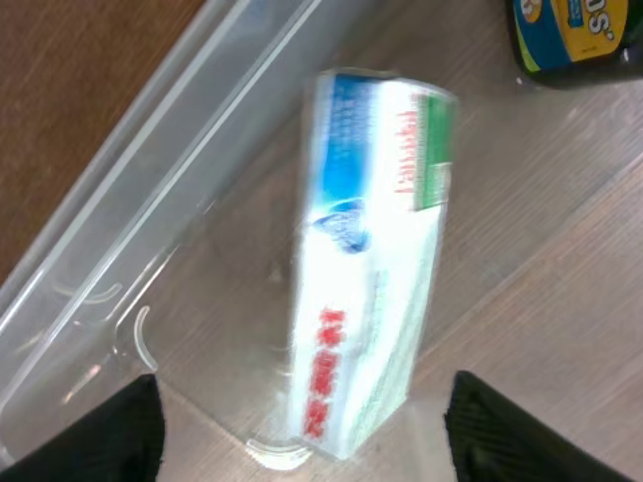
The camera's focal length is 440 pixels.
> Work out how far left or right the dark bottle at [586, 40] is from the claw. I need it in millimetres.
I'd say 75 millimetres to the right.
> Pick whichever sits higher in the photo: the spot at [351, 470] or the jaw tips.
The jaw tips are higher in the photo.
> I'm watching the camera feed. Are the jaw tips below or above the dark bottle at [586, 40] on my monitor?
In the photo, the jaw tips are below the dark bottle at [586, 40].
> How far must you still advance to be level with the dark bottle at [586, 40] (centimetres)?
Something like 5.7 centimetres.
